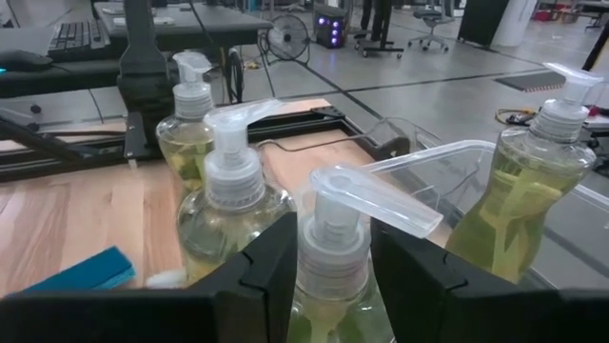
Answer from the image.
farthest of pixel (x=586, y=258) and pixel (x=36, y=179)	Pixel (x=36, y=179)
pixel (x=593, y=65) camera range	108.2 inches
pixel (x=141, y=49) distance from lens	19.5 inches
pixel (x=593, y=65) ↔ pixel (x=141, y=49) distance	146.5 inches
distance between pixel (x=582, y=223) and pixel (x=586, y=258)	1.3 inches
